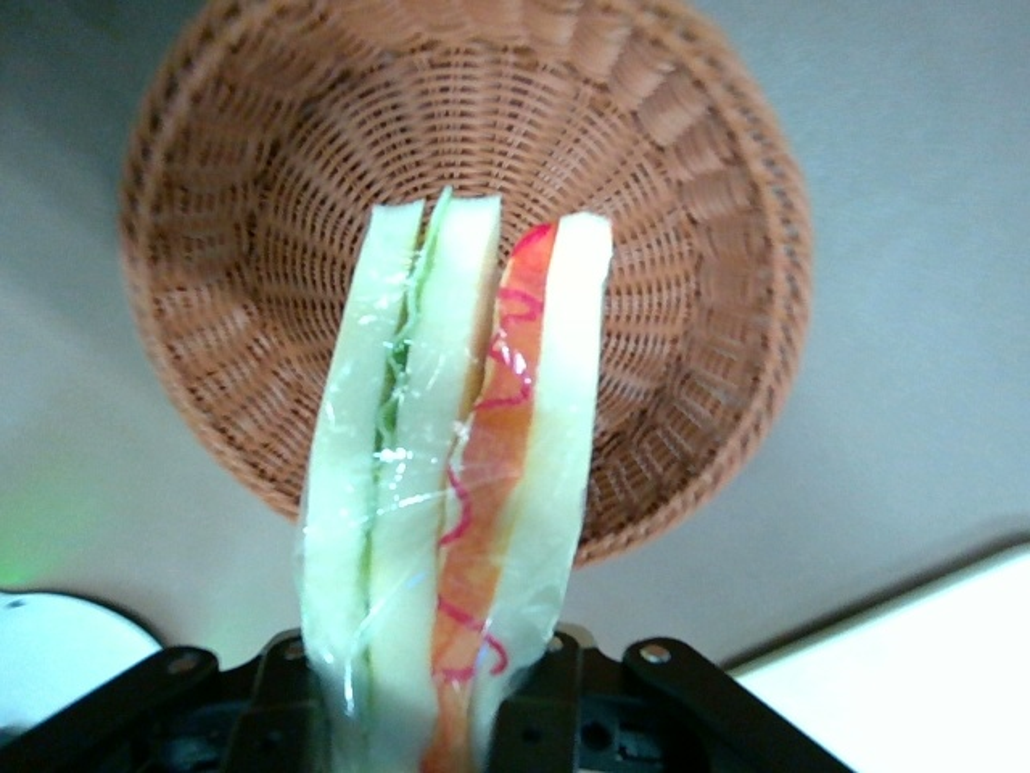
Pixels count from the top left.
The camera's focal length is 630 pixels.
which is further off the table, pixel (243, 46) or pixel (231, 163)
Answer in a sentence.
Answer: Pixel (243, 46) is higher.
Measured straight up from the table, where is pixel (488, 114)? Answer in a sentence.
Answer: Its height is 0.6 in.
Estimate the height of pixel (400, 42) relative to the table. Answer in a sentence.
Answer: It's 0.7 in up.
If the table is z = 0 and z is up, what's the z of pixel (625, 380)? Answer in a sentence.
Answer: It's 0.7 in up.
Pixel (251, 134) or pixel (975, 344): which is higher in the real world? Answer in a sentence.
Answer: It's pixel (251, 134).
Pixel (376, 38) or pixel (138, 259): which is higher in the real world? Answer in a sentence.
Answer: Pixel (138, 259) is higher.
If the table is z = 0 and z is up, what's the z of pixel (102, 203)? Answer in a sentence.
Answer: It's 0.0 in up.
